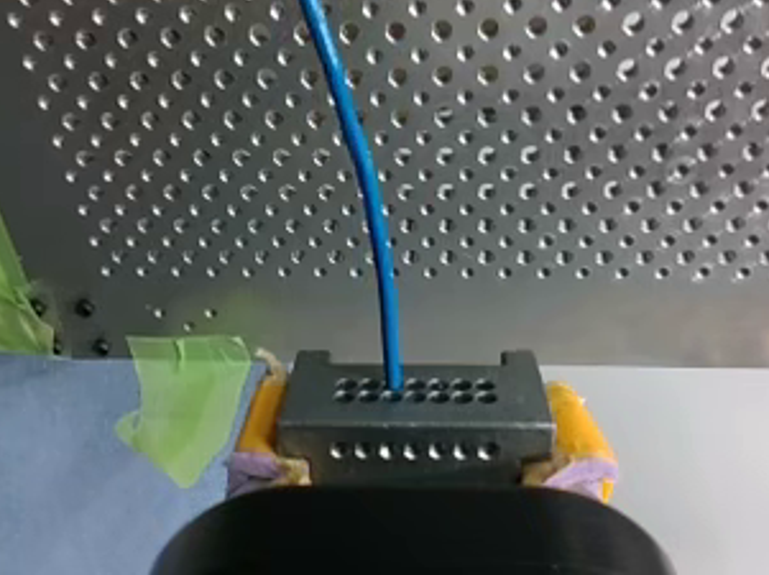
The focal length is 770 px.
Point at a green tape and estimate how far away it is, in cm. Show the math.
Pixel: (190, 369)
Opposite edges: (170, 477), (192, 338)
Apparent size = sqrt((192 - 170)^2 + (477 - 338)^2) = 141 px
True size: about 8.3 cm
Depth = focal length * true size / apparent size = 770 * 8.3 / 141 = 45.3 cm
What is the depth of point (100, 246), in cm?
42.1
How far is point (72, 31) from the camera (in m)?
0.347
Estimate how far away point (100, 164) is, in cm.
38.8
